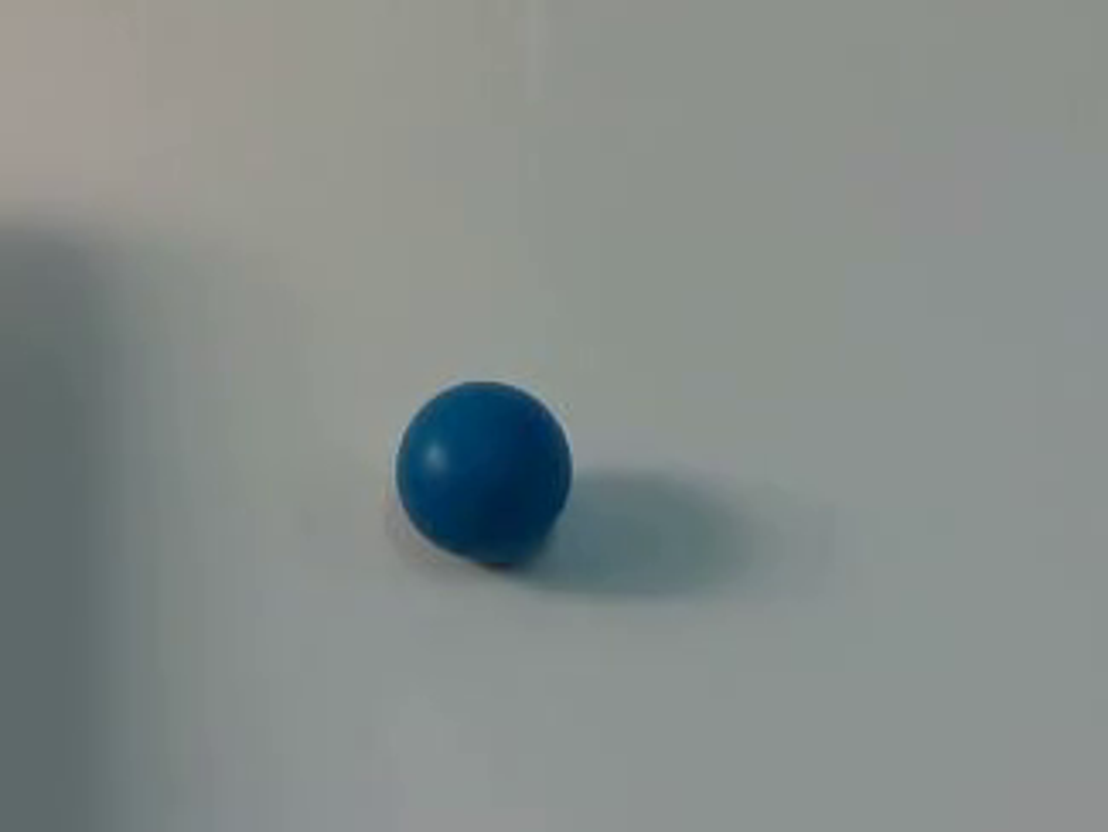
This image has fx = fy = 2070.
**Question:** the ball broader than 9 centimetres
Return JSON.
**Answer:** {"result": false}

